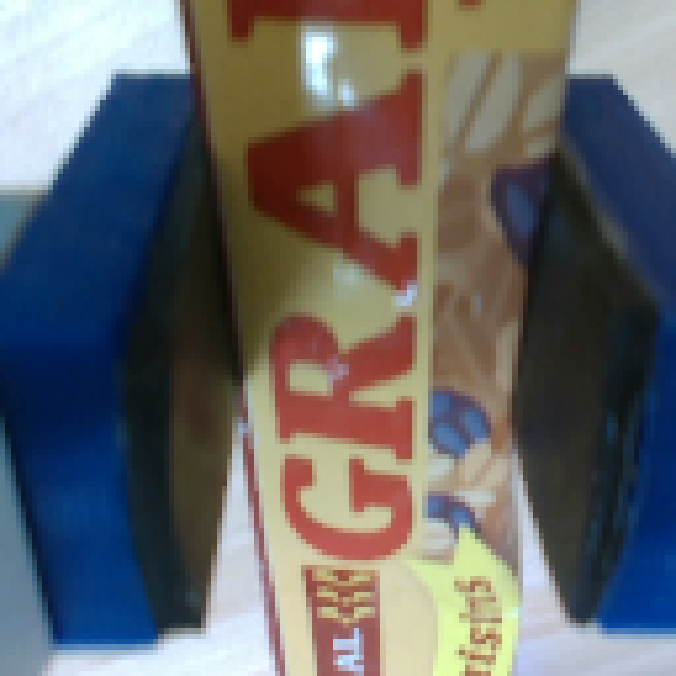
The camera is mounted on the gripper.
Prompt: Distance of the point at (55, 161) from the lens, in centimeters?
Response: 19.1 cm.

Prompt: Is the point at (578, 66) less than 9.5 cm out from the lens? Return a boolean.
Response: False

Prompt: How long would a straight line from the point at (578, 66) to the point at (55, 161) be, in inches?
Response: 6.1 in.

